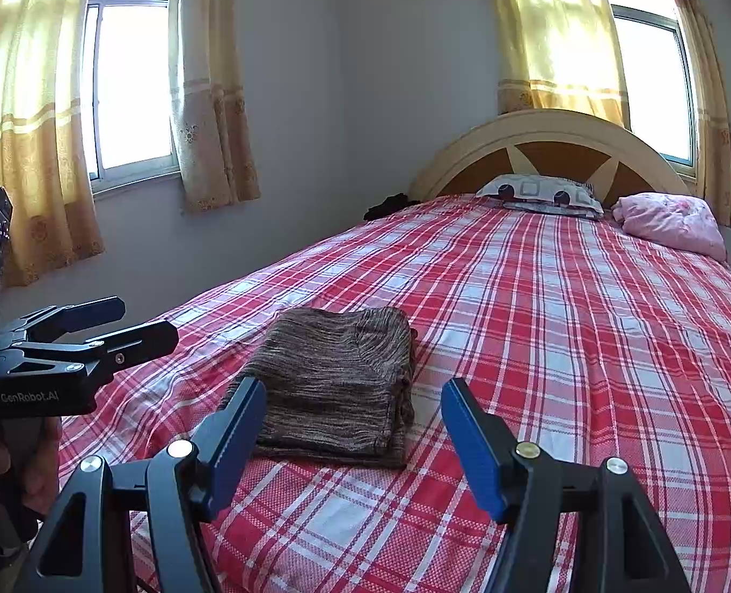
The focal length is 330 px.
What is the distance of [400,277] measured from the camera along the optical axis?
2.338ft

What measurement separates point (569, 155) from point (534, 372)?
1.598 metres

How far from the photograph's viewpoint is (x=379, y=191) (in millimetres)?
2204

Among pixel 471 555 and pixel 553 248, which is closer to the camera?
pixel 471 555

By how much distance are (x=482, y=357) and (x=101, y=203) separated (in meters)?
1.435

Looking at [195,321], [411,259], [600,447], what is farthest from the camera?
[411,259]

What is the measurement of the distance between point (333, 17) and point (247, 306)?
2.378m

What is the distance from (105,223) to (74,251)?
194 millimetres

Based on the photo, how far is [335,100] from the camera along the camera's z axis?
199.8 cm

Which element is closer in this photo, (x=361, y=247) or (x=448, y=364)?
(x=448, y=364)

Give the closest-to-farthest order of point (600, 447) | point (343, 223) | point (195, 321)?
1. point (600, 447)
2. point (195, 321)
3. point (343, 223)

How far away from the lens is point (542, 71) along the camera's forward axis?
1.297 m

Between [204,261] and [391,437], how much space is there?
57.44 inches

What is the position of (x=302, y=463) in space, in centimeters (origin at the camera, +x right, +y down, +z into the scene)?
(-5.9, 16.0, 28.3)

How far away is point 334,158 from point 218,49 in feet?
3.696

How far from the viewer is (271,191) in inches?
68.10

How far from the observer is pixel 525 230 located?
1.044 metres

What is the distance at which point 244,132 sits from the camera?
4.589 feet

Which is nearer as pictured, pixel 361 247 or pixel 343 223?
pixel 361 247

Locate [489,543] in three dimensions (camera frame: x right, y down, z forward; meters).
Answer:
(0.098, 0.190, 0.188)

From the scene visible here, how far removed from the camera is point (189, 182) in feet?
4.136

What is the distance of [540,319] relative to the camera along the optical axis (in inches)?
19.58

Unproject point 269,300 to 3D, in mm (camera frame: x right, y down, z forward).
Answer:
(-190, 8, 633)
